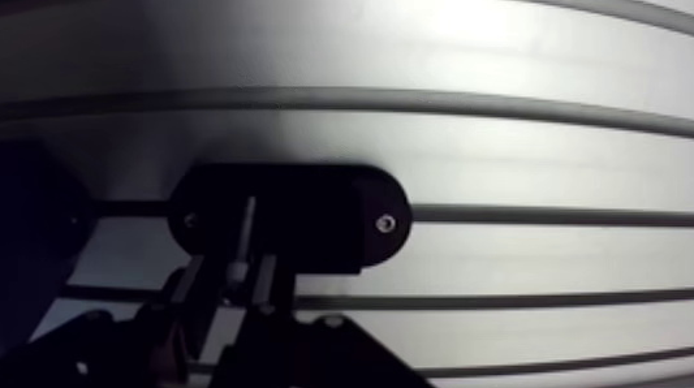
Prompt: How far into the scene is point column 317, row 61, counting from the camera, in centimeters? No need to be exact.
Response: 19

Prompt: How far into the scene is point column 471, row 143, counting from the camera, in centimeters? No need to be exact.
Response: 20

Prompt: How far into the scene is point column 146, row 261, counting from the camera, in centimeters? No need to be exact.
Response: 23

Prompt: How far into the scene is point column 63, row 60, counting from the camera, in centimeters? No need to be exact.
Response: 18

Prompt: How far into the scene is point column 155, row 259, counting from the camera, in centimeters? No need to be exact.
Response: 23

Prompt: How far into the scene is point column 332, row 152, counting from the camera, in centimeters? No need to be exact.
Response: 21

